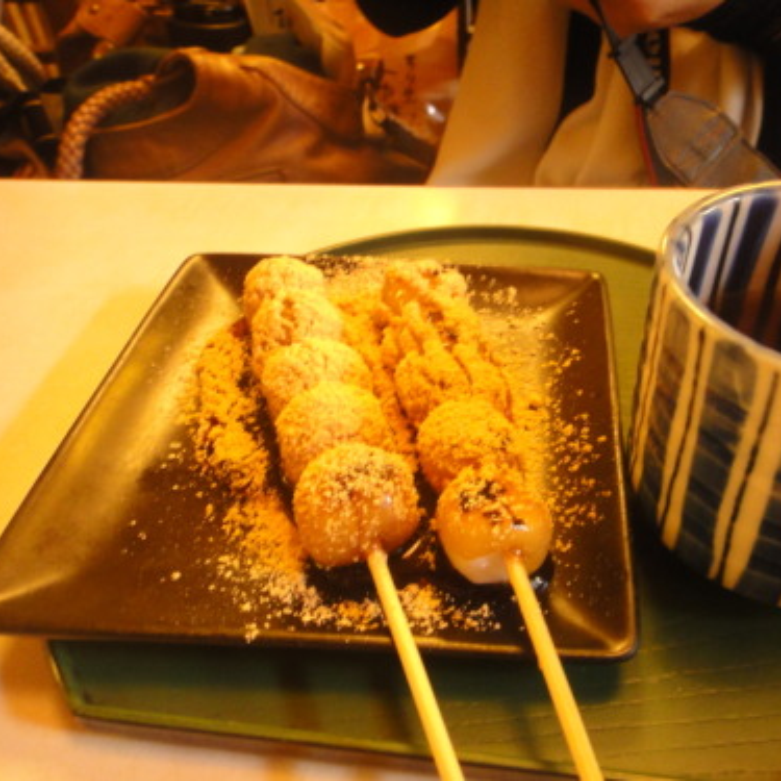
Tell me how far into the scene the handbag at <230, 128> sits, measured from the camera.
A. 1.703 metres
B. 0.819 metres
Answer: B
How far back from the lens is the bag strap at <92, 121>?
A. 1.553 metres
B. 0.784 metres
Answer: B
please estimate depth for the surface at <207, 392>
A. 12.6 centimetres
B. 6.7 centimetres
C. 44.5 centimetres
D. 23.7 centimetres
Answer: C
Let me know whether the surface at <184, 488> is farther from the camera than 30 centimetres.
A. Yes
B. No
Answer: A
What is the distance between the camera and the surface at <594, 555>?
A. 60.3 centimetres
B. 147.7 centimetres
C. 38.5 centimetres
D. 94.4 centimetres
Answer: C
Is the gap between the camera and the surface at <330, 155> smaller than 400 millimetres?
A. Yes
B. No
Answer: B
